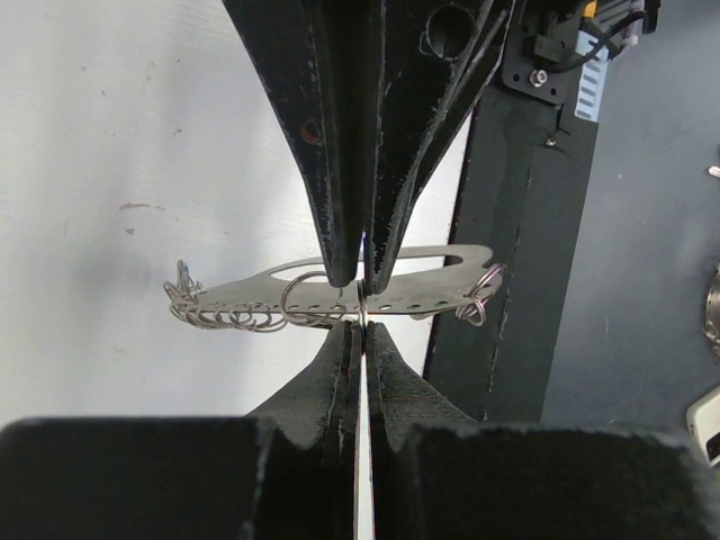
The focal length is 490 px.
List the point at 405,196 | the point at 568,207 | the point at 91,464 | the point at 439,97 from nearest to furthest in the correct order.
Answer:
the point at 91,464 < the point at 439,97 < the point at 405,196 < the point at 568,207

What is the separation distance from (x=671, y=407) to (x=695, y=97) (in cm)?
32.7

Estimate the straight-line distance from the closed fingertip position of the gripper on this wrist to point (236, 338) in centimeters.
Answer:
22.0

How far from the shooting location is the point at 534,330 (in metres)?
0.44

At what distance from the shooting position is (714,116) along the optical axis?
49.7 cm

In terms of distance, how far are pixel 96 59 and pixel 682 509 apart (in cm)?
35.6

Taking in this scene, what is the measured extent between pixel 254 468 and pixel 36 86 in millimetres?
341

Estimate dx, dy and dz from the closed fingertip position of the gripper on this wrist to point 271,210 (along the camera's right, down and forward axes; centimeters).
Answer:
(-6.4, -6.1, 19.8)

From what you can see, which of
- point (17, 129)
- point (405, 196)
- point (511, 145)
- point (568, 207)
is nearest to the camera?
point (405, 196)

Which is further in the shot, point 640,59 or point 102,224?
point 640,59

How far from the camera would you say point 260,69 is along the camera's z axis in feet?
0.32

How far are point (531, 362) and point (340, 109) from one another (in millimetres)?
398

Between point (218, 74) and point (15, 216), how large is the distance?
15.3 cm

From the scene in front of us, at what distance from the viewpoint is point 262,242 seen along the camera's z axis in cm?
34.7

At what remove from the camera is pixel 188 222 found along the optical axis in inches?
12.95

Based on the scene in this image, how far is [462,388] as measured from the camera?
420 millimetres

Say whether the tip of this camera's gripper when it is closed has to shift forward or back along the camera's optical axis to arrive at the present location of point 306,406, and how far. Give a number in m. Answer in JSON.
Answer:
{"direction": "back", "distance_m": 0.067}

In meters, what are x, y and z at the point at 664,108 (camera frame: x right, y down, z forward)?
(0.299, -0.159, 0.471)

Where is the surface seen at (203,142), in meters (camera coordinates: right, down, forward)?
(-0.104, -0.085, 0.327)

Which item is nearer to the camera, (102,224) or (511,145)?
(102,224)

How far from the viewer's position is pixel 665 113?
1.547 feet

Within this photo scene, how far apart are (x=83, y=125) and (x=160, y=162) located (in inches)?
1.88

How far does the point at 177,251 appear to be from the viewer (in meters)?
0.33

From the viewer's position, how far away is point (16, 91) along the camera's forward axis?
0.29 metres

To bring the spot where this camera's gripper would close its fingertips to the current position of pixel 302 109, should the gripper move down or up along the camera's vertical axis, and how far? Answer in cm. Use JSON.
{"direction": "up", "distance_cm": 5.3}

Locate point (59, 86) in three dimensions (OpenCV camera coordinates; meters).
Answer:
(-0.181, -0.111, 0.295)

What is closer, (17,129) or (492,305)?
(17,129)
